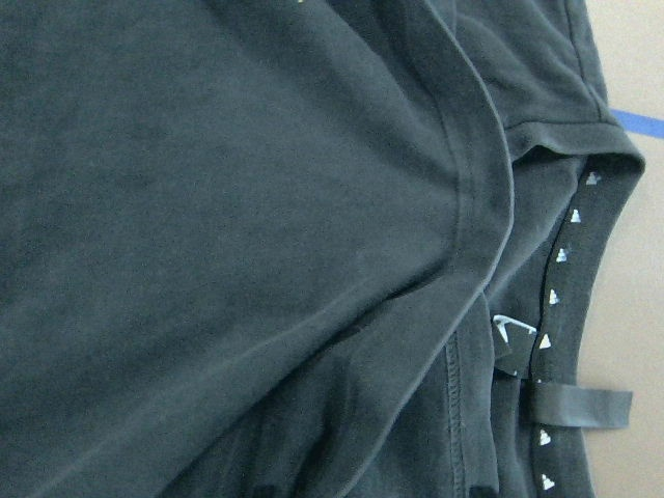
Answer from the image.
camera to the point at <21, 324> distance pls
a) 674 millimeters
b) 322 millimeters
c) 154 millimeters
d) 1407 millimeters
c)
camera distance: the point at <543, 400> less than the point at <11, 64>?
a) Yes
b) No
b)
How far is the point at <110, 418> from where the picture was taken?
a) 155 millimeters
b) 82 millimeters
a)
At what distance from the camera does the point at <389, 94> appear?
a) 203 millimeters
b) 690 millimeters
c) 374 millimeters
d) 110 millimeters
a)
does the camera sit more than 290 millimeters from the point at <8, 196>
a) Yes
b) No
b)
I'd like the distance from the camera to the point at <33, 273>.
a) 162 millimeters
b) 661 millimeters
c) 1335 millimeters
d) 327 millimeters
a)
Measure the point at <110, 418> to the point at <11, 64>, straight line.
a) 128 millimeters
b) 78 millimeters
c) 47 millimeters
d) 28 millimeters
a)
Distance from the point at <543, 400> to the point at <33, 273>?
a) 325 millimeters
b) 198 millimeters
b)
